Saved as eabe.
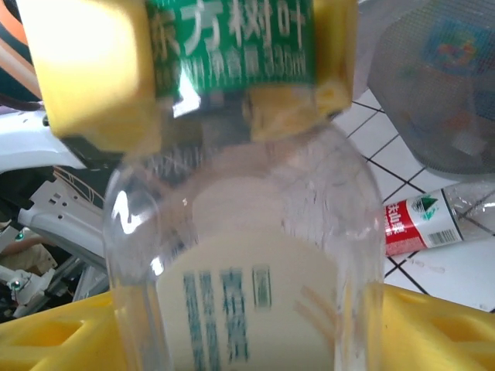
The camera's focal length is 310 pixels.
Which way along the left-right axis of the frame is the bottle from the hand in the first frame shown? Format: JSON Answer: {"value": "right"}
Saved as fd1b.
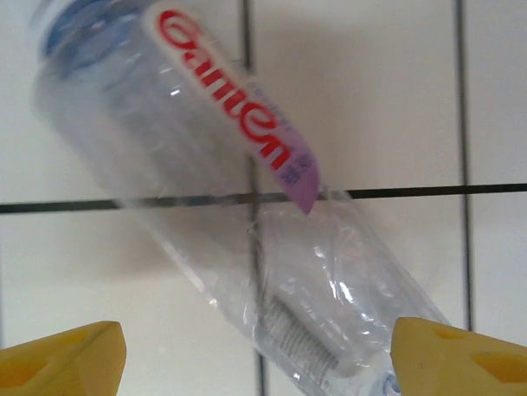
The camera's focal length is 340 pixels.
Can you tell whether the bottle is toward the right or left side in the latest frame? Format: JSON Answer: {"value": "left"}
